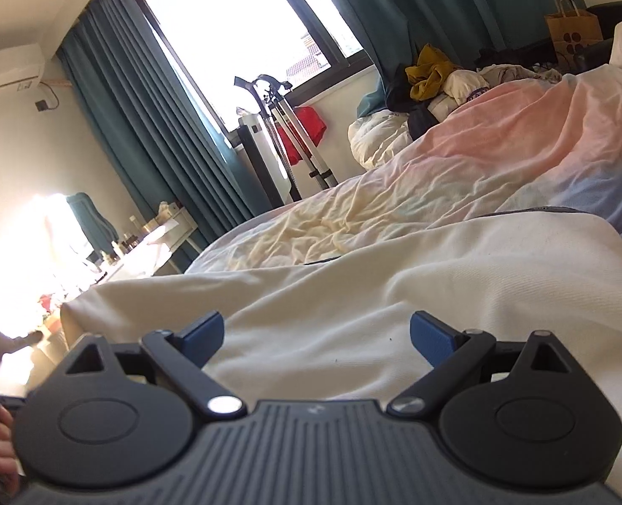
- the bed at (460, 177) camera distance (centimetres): 43
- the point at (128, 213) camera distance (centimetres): 193
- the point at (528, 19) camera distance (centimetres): 102
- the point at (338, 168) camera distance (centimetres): 168
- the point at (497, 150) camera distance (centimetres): 42
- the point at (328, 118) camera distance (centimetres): 161
